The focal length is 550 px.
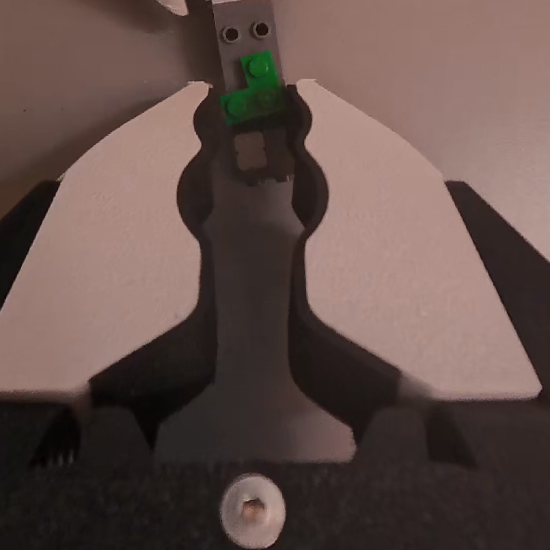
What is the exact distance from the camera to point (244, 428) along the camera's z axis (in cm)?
17.0

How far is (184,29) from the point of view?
0.153 m

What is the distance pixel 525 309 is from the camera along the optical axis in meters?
0.078

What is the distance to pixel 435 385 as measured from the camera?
0.070 meters

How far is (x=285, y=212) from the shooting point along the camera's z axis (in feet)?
0.533
